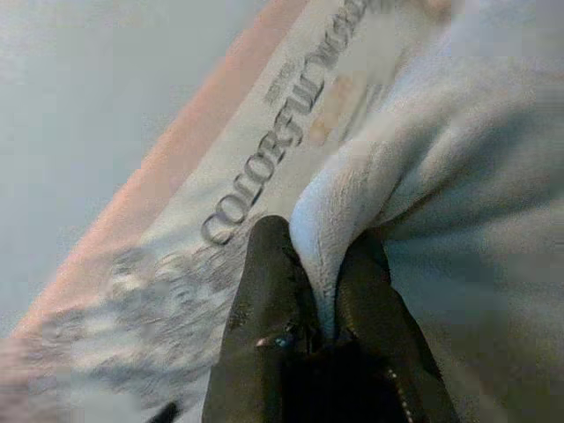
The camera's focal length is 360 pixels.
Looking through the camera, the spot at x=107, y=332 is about 57 centimeters away.
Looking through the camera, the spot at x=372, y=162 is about 7 centimeters away.
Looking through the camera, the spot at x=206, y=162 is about 68 centimeters away.
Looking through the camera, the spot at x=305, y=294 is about 6 centimeters away.
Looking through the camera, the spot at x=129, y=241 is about 62 centimeters away.
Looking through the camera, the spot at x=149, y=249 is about 62 centimeters away.
